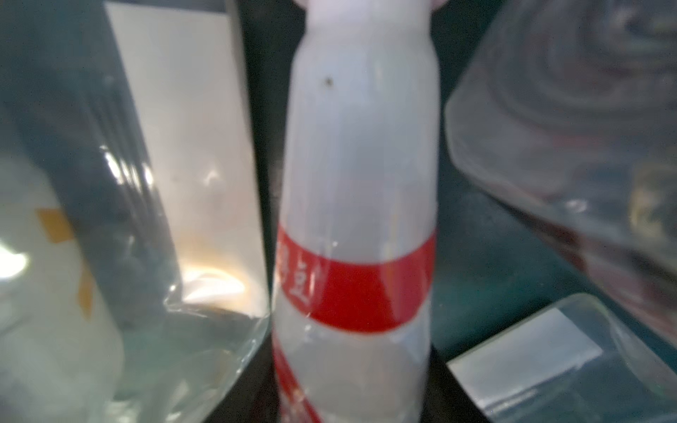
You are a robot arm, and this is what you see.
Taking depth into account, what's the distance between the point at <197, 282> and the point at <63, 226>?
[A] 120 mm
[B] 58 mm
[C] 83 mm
B
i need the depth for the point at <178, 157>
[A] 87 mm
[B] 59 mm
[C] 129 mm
A
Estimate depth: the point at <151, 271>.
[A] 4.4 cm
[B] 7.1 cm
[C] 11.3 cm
C
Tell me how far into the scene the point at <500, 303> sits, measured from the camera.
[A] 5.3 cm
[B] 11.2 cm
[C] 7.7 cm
B
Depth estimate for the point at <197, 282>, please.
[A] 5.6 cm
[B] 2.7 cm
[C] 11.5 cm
C
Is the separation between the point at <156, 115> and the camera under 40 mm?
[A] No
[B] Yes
A
